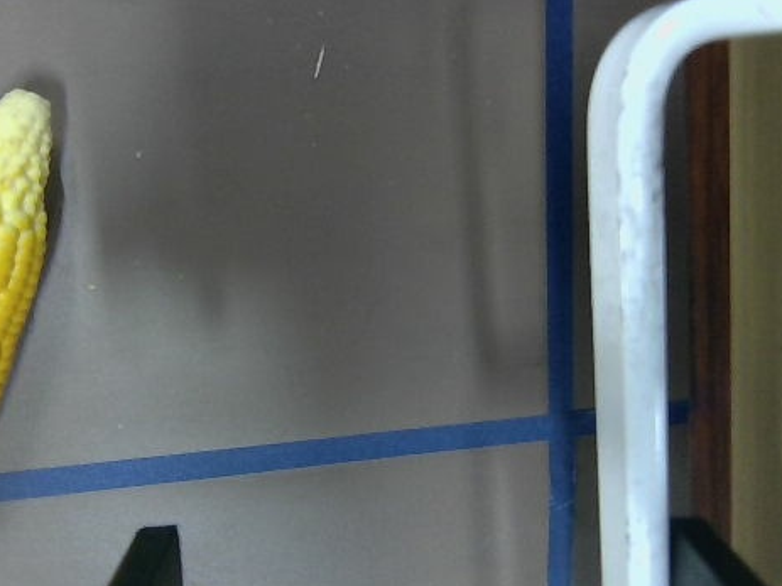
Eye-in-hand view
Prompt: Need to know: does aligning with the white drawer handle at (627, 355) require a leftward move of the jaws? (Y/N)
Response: N.

